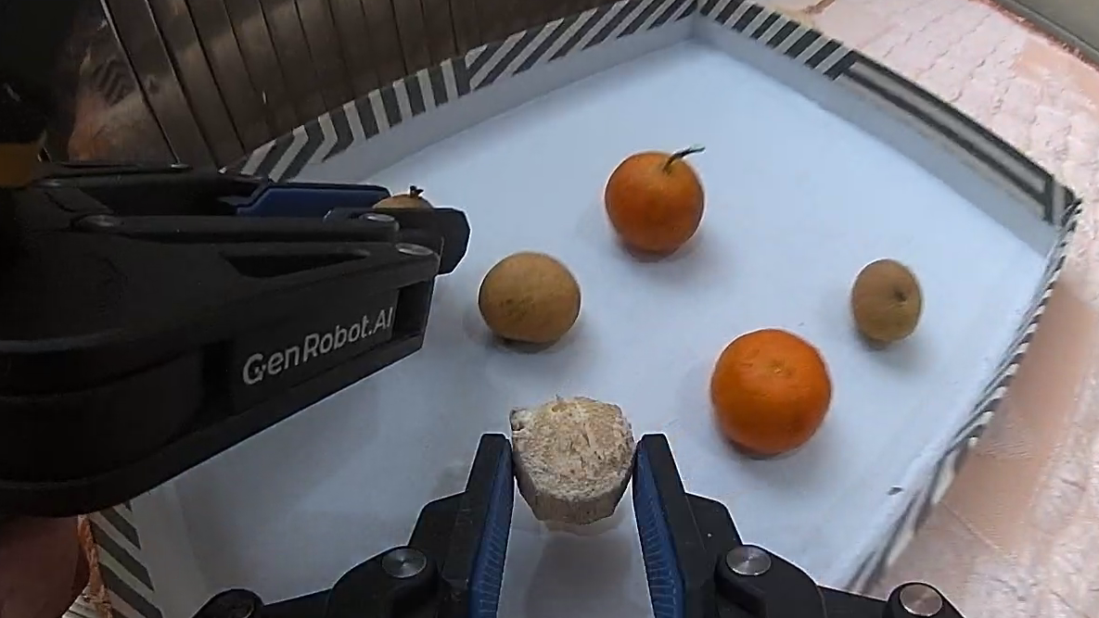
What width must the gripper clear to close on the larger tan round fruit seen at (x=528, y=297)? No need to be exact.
3 cm
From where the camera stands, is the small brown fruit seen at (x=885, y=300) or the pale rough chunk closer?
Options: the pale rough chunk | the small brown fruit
the pale rough chunk
